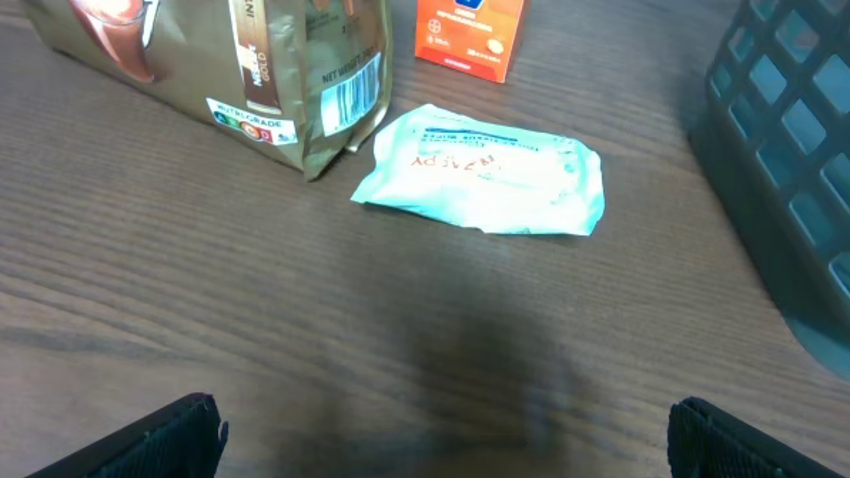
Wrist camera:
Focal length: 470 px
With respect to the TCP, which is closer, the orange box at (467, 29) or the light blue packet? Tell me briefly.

The light blue packet sits closer.

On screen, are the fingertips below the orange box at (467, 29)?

Yes.

